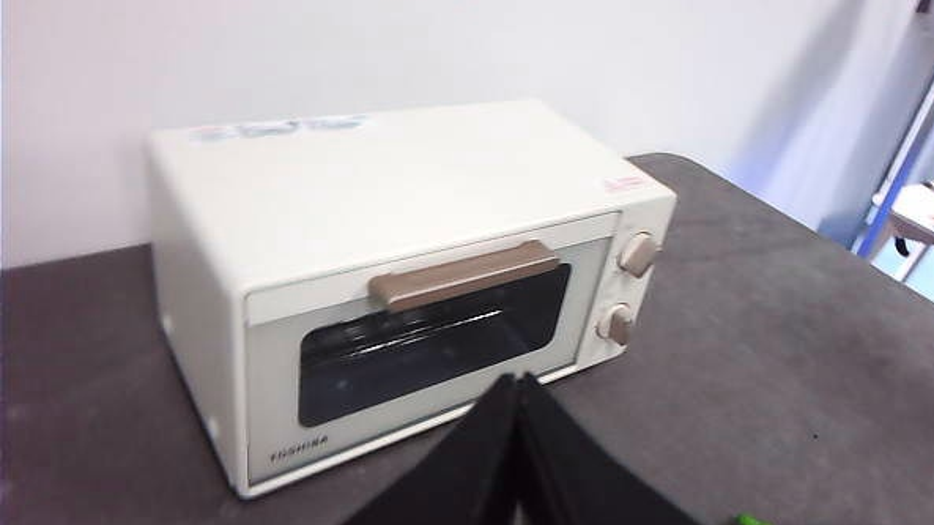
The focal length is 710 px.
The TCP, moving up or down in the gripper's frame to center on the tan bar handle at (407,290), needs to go 104 mm down.
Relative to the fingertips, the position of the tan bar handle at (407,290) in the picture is higher.
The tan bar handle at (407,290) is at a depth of 437 mm.
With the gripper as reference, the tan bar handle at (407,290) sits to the left.
